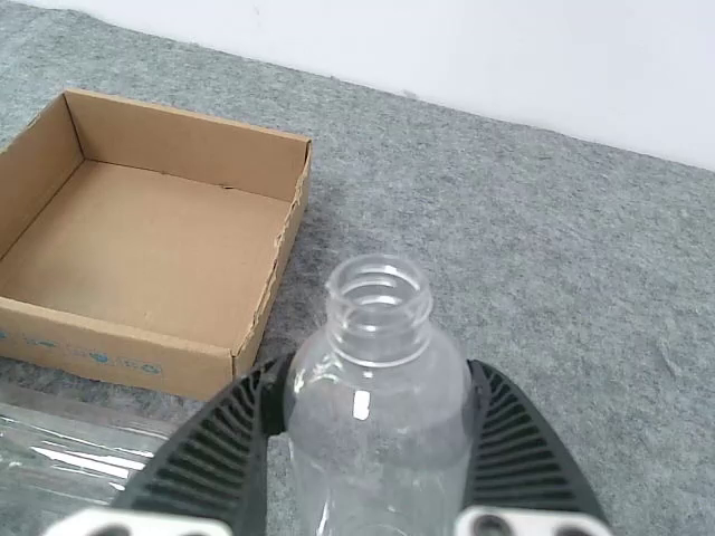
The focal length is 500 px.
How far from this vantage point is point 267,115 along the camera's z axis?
433 mm

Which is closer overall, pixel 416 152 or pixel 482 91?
pixel 416 152

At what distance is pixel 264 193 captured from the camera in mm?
373

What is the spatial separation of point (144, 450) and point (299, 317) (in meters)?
0.109

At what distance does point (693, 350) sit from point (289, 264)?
275 millimetres

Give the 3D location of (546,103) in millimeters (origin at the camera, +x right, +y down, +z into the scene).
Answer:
(169, -157, 478)

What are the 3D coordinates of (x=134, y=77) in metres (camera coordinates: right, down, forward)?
(-0.208, -0.171, 0.450)

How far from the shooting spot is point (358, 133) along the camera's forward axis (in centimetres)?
42.6

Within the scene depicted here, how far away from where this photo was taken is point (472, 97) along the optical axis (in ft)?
1.591

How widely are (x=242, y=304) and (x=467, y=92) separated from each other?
0.308m

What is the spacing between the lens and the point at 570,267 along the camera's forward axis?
1.204 ft

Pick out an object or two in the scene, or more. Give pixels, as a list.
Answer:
- clear bottle [380,386]

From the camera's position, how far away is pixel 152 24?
0.497m

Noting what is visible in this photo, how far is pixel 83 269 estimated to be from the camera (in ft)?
1.034

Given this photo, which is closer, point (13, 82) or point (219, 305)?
point (219, 305)

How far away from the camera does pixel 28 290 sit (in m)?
0.300

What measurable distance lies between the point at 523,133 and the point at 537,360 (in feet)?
0.754

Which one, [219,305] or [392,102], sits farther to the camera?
[392,102]
